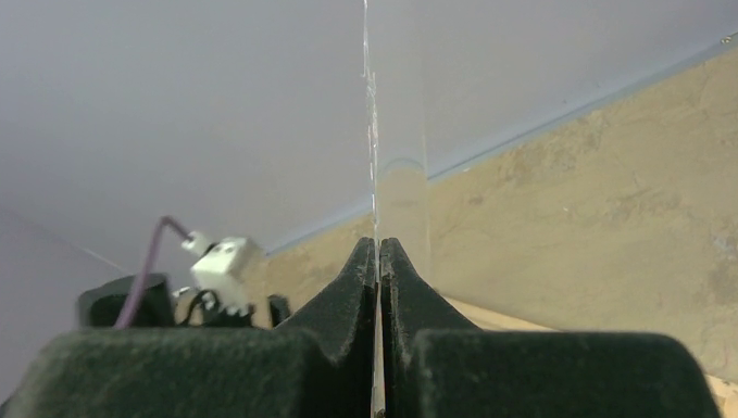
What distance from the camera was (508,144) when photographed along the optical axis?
719mm

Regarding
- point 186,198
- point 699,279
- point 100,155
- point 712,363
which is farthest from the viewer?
point 186,198

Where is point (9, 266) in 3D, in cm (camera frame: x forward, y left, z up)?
(84.0, 63.0, -10.1)

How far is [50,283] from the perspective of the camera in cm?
88.8

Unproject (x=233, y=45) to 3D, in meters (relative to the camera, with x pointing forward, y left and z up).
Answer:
(0.624, 0.180, 0.217)

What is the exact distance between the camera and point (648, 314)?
18.81 inches

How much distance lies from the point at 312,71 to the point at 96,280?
2.146 feet

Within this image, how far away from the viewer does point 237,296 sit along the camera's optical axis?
18.56 inches

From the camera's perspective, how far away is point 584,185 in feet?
1.984

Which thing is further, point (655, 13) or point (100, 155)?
point (100, 155)

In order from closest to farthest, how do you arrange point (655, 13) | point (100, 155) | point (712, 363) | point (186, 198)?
point (712, 363) → point (655, 13) → point (100, 155) → point (186, 198)

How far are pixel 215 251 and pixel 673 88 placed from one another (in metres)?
0.602

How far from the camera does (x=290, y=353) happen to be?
0.034 meters

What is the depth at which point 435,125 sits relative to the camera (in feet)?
2.364

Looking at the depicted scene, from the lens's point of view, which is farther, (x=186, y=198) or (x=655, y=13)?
(x=186, y=198)

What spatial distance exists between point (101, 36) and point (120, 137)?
17.5cm

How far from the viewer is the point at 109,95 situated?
0.686 metres

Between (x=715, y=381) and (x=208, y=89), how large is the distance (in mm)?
687

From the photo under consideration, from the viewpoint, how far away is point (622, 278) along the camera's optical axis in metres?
0.512

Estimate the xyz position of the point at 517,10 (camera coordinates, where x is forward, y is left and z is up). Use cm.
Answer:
(58.6, -18.9, 25.2)

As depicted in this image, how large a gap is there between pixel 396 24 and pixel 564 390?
0.622 m

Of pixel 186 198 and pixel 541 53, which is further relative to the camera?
pixel 186 198

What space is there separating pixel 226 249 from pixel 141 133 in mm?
373
